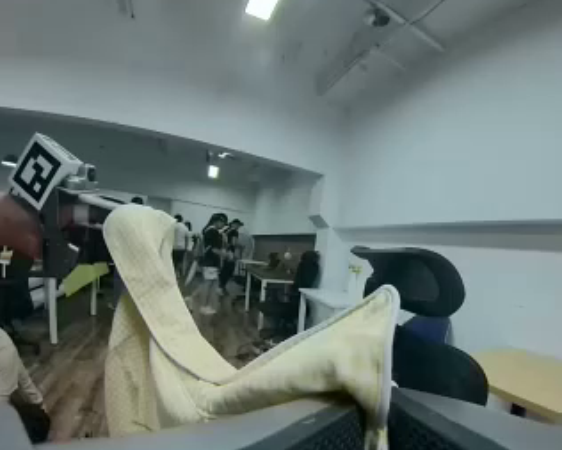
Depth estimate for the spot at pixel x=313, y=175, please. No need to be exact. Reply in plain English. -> The camera sees the spot at pixel x=313, y=175 at a depth of 3538 mm.
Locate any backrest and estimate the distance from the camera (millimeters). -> x=417, y=283, 501 mm
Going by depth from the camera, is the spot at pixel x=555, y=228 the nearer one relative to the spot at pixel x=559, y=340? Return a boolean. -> False
